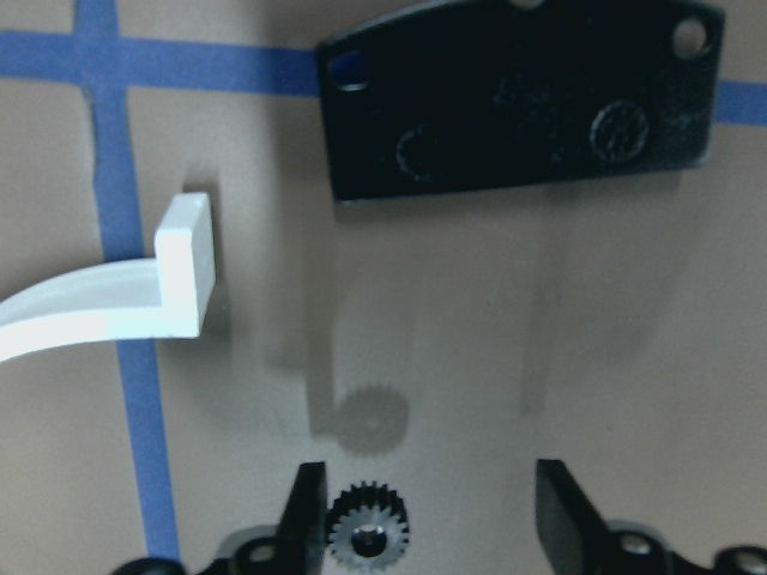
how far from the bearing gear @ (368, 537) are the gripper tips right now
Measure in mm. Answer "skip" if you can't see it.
22 millimetres
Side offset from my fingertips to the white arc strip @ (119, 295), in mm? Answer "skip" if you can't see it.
left: 71 millimetres
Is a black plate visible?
yes
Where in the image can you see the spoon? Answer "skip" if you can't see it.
skip
